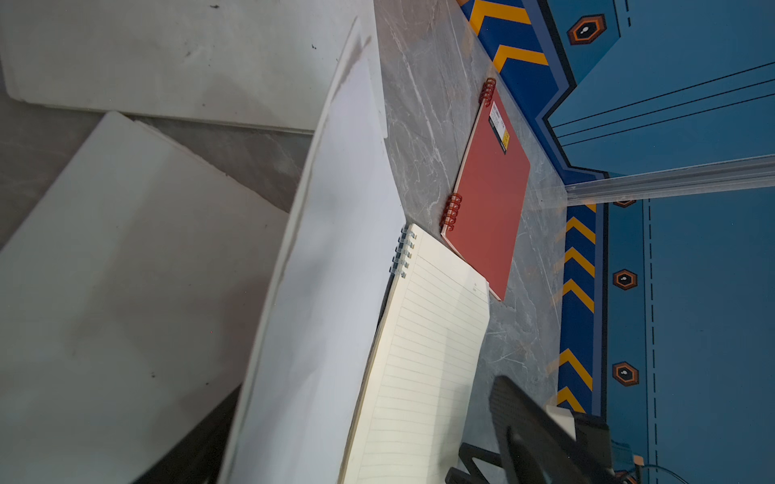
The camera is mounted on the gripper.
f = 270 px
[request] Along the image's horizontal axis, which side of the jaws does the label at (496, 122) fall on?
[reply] right
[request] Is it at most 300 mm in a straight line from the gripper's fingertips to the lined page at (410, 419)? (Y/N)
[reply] Y
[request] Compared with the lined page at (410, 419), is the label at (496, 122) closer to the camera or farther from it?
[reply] farther
